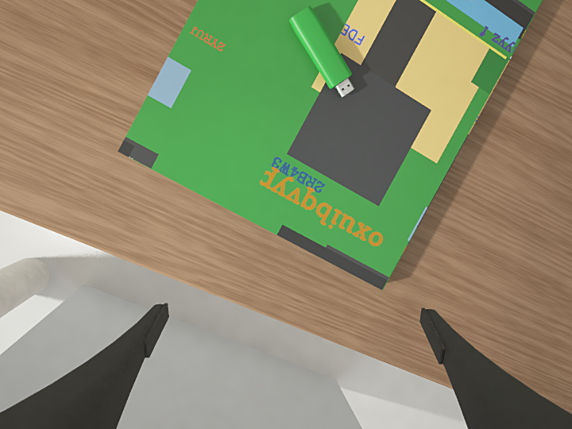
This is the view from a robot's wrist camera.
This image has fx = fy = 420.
Question: Estimate the distance between the camera and the surface at x=75, y=253.
(A) 227.2 cm
(B) 105.5 cm
Answer: B

Question: The book at pixel x=314, y=141 — depth?
(A) 43.7 cm
(B) 23.2 cm
Answer: B

Question: Tell me the distance from the viewpoint to the plug at pixel x=322, y=50.
(A) 22.0 cm
(B) 10.0 cm
Answer: A

Question: Where along the depth axis is the surface at x=10, y=125, counting from the camera?
(A) 22.0 cm
(B) 45.1 cm
Answer: A

Question: I want to know how far the surface at x=5, y=133 is from the camera.
(A) 22.0 cm
(B) 15.4 cm
(C) 31.3 cm
Answer: A

